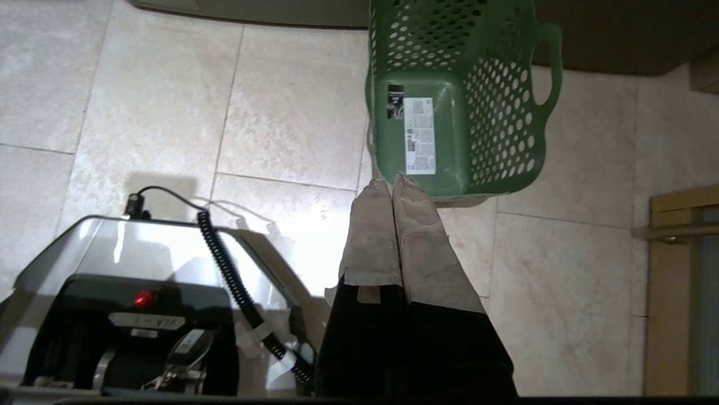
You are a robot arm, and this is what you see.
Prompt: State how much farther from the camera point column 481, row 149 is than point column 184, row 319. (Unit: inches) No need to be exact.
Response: roughly 9 inches

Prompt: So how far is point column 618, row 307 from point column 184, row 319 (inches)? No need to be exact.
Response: roughly 37 inches

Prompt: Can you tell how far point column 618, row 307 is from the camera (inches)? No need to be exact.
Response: roughly 33 inches

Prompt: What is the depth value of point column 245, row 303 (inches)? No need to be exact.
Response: roughly 22 inches

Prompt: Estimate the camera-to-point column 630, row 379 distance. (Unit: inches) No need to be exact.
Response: roughly 32 inches

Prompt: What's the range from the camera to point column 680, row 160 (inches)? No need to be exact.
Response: roughly 36 inches

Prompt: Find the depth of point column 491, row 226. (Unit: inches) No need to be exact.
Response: roughly 34 inches

